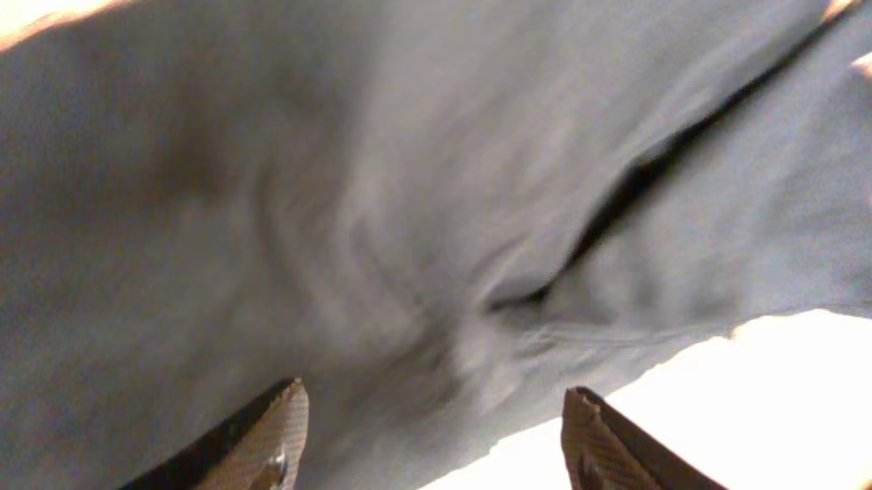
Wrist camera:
how much do we translate the arm in the plane normal to the approach direction to target the black garment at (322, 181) Answer: left 41 millimeters, then up 23 millimeters
If we only count the gripper's forward direction, how far is the black garment from the fingertips? Answer: 82 millimeters
